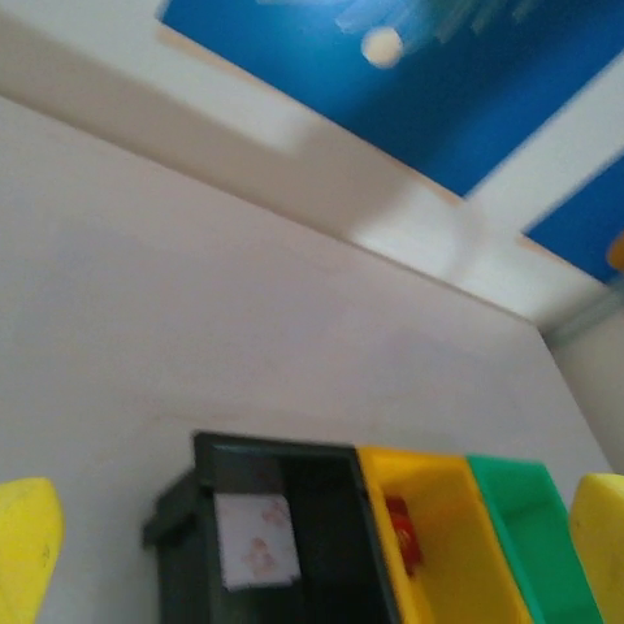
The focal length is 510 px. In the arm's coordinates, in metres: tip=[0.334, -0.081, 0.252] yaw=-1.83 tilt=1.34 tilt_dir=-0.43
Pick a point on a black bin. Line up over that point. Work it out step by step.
Black bin: at (345, 585)
Going straight down, the gripper lands: below the image
Gap right in the image ≈ 0.155 m
Gap up in the image ≈ 0.070 m
Image right, in the arm's axes = (cos(yaw), sin(yaw)) = (cos(-1.83), sin(-1.83)) = (-0.256, -0.967)
Image up, in the arm's axes = (-sin(yaw), cos(yaw)) = (0.967, -0.256)
Move = gap right · image right + gap up · image up = 0.155 · (-0.256, -0.967) + 0.070 · (0.967, -0.256) = (0.028, -0.168) m
Goal = tip + move = (0.334, -0.081) + (0.028, -0.168) = (0.362, -0.249) m
Distance to move = √(0.028² + (-0.168)²) = 0.170 m
Lined up already (within 0.02 m)? 0.170 ≥ 0.02, so no
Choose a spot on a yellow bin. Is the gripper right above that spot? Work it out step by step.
Yellow bin: at (463, 581)
Going straight down, the gripper lands: below the image
Gap right in the image ≈ 0.277 m
Gap up in the image ≈ 0.100 m
Image right, in the arm's axes = (cos(yaw), sin(yaw)) = (cos(-1.83), sin(-1.83)) = (-0.256, -0.967)
Image up, in the arm's axes = (-sin(yaw), cos(yaw)) = (0.967, -0.256)
Move = gap right · image right + gap up · image up = 0.277 · (-0.256, -0.967) + 0.100 · (0.967, -0.256) = (0.026, -0.293) m
Goal = tip + move = (0.334, -0.081) + (0.026, -0.293) = (0.360, -0.374) m
Distance to move = √(0.026² + (-0.293)²) = 0.294 m
Lined up (within 0.02 m)? 0.294 ≥ 0.02, so no
